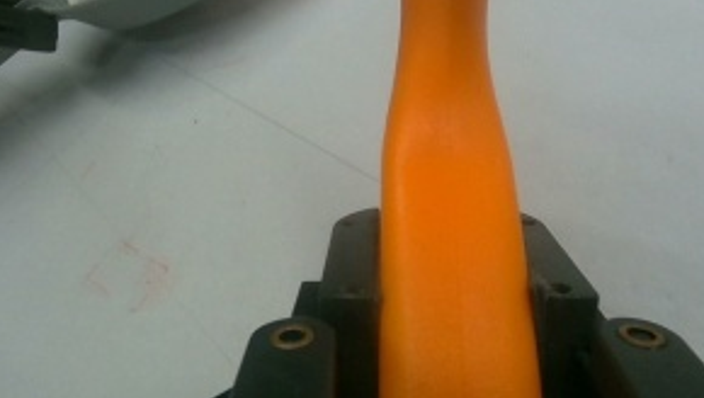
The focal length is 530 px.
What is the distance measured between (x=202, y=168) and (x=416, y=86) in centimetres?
19.1

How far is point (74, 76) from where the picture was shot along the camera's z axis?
1.257 feet

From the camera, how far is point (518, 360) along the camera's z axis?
0.237ft

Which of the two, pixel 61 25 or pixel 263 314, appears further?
pixel 61 25

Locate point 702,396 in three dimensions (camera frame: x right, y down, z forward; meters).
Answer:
(0.039, 0.022, 0.055)

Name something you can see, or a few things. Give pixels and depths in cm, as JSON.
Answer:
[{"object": "handle", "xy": [455, 234], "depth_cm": 8.3}]

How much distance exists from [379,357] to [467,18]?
6.5 cm

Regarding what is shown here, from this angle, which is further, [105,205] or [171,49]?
[171,49]

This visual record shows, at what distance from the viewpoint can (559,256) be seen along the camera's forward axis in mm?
86

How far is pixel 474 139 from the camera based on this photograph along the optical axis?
0.304 feet

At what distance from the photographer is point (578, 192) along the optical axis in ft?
0.60

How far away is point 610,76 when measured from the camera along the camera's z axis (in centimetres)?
20.8

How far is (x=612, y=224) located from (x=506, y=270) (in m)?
0.11

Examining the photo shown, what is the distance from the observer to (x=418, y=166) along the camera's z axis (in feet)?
0.30

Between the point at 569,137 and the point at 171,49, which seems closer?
the point at 569,137

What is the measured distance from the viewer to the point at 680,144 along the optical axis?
17.8 cm

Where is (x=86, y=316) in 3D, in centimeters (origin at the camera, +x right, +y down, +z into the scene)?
(-11.8, 5.3, 24.0)
